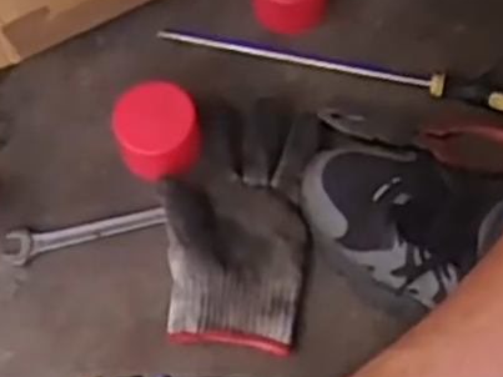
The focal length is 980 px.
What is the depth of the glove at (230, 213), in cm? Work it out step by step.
Edges: (257, 101), (236, 344)
True size ~ 18.6 cm
Apparent size = sqrt((257 - 236)**2 + (344 - 101)**2) = 244 px
Depth = focal length * true size / apparent size = 980 * 18.6 / 244 = 74.7 cm
